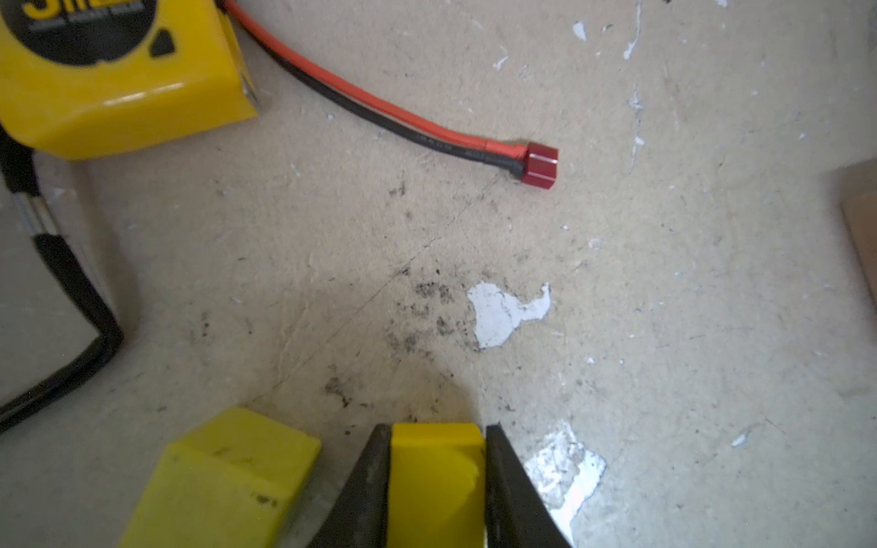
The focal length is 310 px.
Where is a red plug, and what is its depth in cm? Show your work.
Pixel: (540, 165)
Endpoints: (537, 187), (545, 146)
Size in pixels = sqrt((545 - 537)**2 + (187 - 146)**2) = 42 px
Actual size ~ 1.4 cm
Depth = focal length * actual size / size in pixels = 310 * 1.4 / 42 = 10.3 cm
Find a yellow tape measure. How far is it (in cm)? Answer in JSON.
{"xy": [108, 71], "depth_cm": 7.7}
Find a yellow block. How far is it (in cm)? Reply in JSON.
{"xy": [436, 484], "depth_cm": 8.0}
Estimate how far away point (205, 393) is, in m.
0.09
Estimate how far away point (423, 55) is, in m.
0.11
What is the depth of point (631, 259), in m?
0.12
